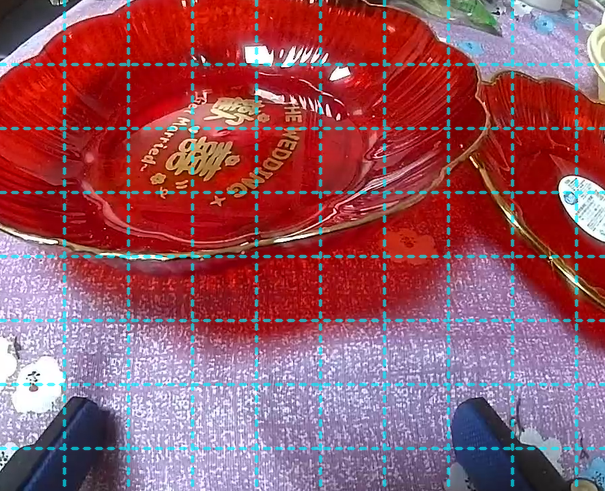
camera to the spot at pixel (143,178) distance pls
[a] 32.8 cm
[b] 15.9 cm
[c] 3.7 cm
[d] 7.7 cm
[b]
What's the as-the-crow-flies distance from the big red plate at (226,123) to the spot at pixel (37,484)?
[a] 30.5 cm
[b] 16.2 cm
[b]
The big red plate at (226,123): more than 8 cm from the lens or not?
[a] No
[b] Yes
[b]
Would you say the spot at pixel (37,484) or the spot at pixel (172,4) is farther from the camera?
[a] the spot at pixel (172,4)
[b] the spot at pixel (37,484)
[a]
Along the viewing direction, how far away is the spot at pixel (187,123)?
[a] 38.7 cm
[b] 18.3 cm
[b]
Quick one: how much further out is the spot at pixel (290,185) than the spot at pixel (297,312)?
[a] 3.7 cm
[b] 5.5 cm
[a]
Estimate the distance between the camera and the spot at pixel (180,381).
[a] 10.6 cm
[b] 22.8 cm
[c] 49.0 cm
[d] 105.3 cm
[a]
